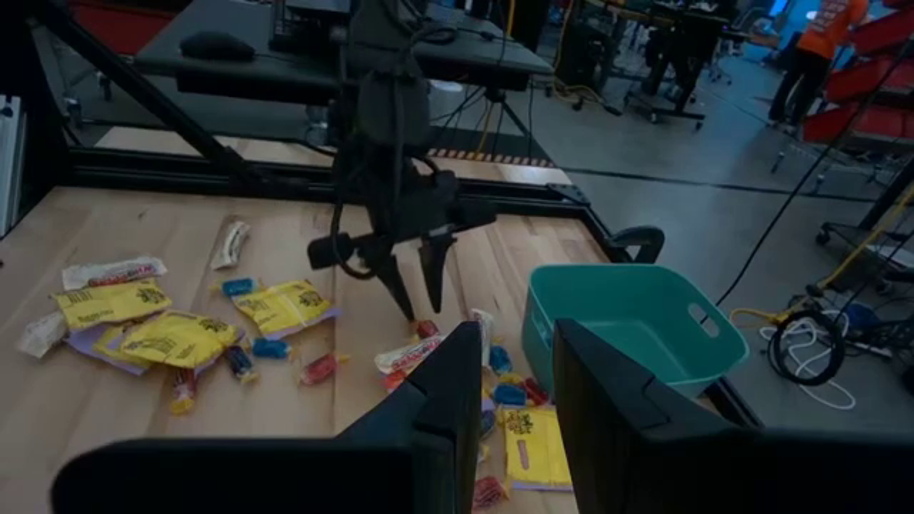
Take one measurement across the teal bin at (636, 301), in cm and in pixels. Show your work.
Real size ~ 21.7 cm
Edges: (523, 328), (737, 331)
Size in pixels = sqrt((737 - 523)**2 + (331 - 328)**2) = 214 px
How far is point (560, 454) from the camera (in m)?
0.393
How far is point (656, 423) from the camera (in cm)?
6.1
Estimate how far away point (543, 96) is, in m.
4.381
